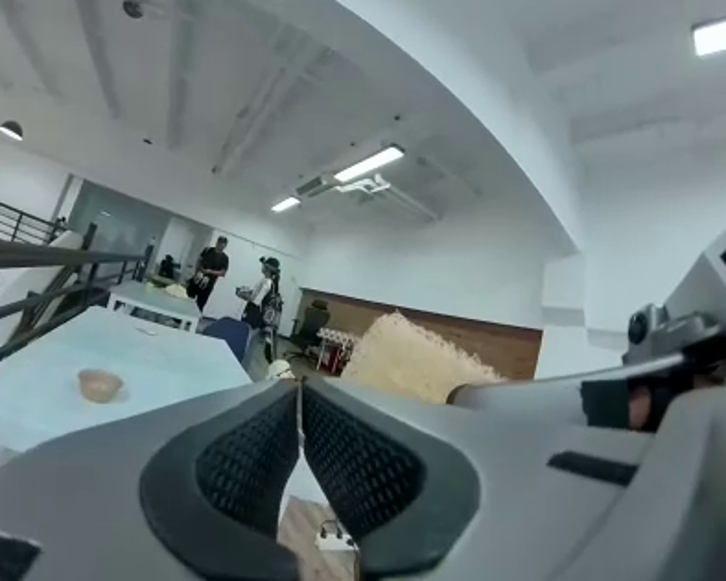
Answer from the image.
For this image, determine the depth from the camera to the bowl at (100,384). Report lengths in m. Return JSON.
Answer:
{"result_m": 0.47}
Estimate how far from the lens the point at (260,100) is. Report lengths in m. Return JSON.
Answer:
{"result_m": 2.79}
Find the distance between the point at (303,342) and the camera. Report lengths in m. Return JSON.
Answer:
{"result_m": 5.07}
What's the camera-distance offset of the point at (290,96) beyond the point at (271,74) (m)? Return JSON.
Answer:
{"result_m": 0.49}
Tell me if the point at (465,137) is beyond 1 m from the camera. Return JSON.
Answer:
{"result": true}
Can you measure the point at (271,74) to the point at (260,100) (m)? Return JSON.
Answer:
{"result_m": 0.55}
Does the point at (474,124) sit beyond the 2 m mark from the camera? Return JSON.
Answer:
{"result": false}
